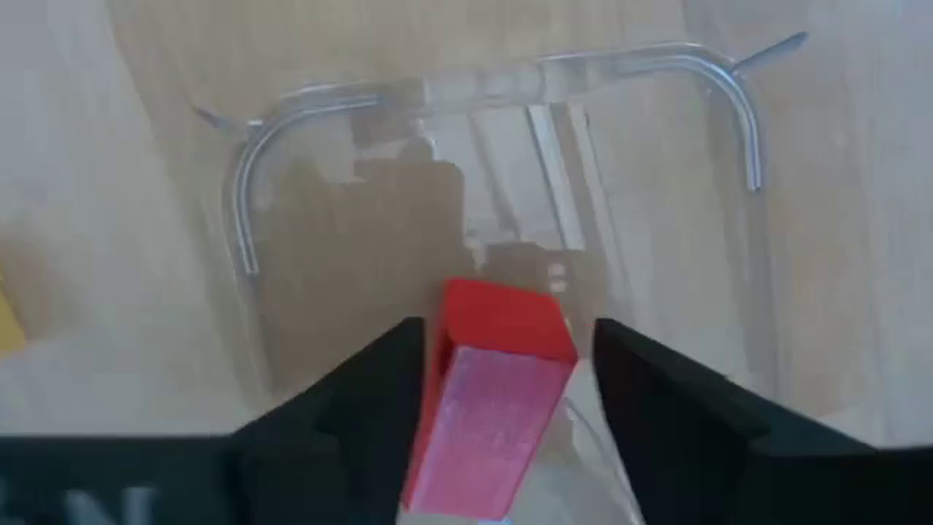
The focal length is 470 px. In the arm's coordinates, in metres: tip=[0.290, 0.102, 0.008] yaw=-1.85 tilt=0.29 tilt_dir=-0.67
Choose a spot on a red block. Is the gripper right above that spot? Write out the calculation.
Red block: pixel (489, 387)
Where the gripper would land: (510, 337)
Error right in the picture ≈ -0.007 m
Error up in the picture ≈ -0.007 m
Picture right, in the arm's axes = (cos(yaw), sin(yaw)) = (cos(-1.85), sin(-1.85)) = (-0.276, -0.961)
Picture up, in the arm's axes = (-sin(yaw), cos(yaw)) = (0.961, -0.276)
Move = error right · picture right + error up · picture up = -0.007 · (-0.276, -0.961) + (-0.007) · (0.961, -0.276) = (-0.005, 0.009) m
New position = tip + move = (0.290, 0.102) + (-0.005, 0.009) = (0.285, 0.111) m
Length of the move = √((-0.005)² + 0.009²) = 0.010 m
Lined up (within 0.02 m)? 0.010 < 0.02, so yes
